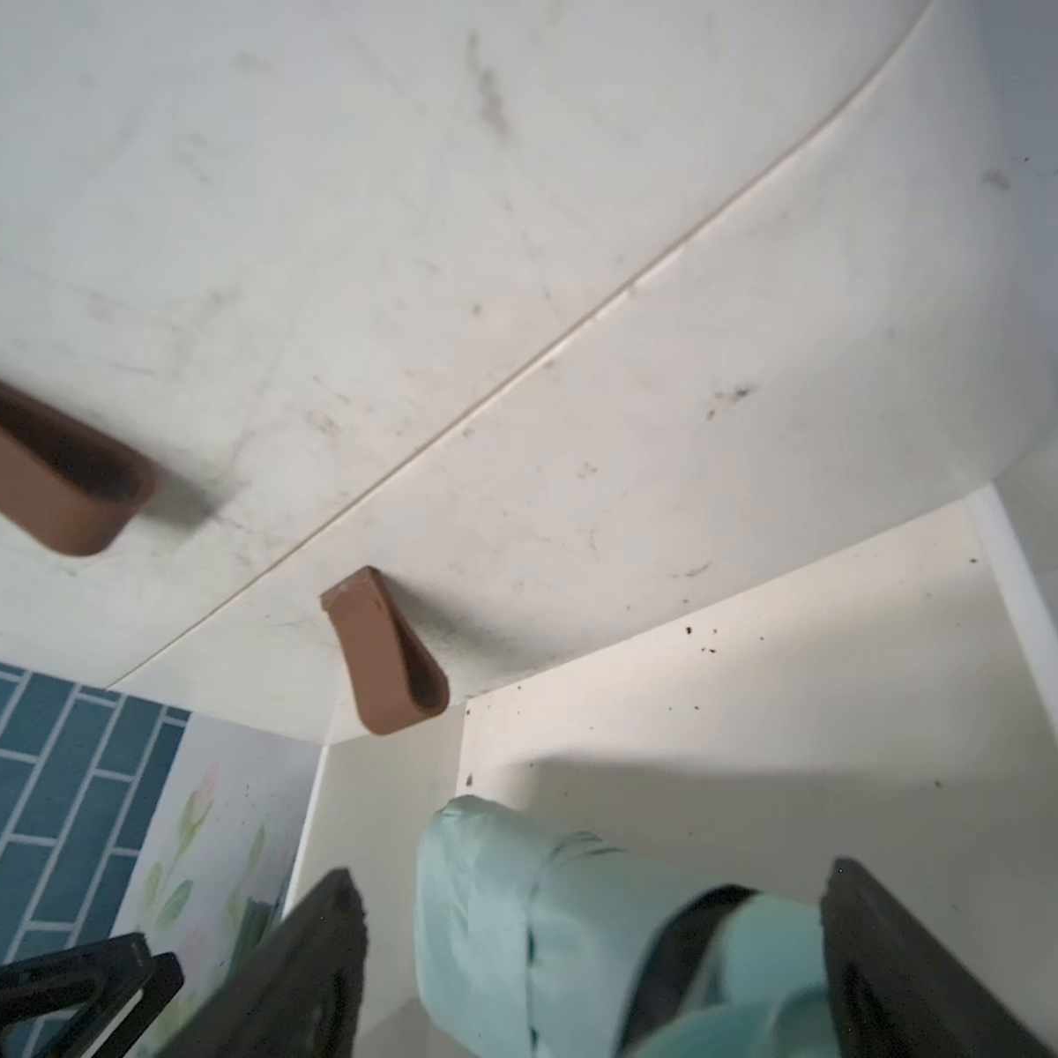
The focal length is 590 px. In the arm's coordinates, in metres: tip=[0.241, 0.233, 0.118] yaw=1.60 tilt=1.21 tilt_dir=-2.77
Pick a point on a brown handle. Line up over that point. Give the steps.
Brown handle: at (52, 472)
Spot straight below the gripper: (726, 914)
Gap right in the image ~ -0.035 m
Gap up in the image ~ 0.047 m
Image right, in the arm's axes = (cos(yaw), sin(yaw)) = (cos(1.60), sin(1.60)) = (-0.029, 1.000)
Image up, in the arm's axes = (-sin(yaw), cos(yaw)) = (-1.000, -0.029)
Move = gap right * image right + gap up * image up = -0.035 * (-0.029, 1.000) + 0.047 * (-1.000, -0.029) = (-0.046, -0.036) m
New position = tip + move = (0.241, 0.233) + (-0.046, -0.036) = (0.195, 0.197) m
Distance to move = sqrt((-0.046)**2 + (-0.036)**2) = 0.058 m
Lined up before the move (within 0.02 m)? 0.058 >= 0.02, so no
